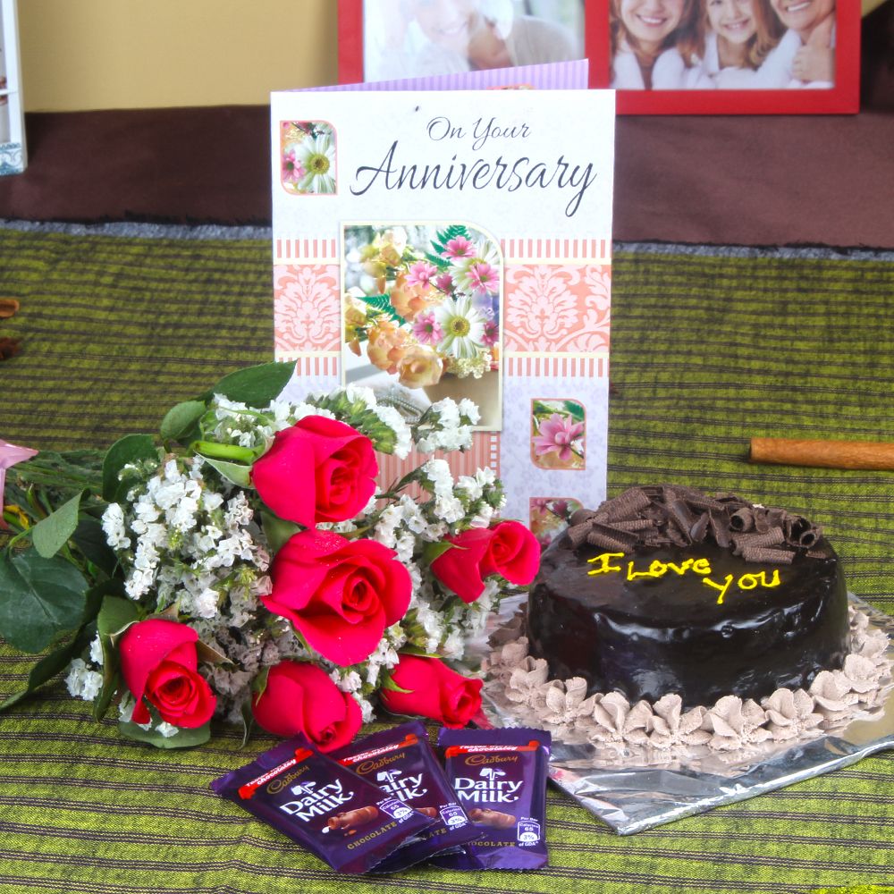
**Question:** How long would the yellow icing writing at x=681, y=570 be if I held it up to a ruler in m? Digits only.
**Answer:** 0.087

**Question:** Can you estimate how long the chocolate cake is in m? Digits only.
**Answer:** 0.142

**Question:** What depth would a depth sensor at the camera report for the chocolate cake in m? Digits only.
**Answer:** 0.832

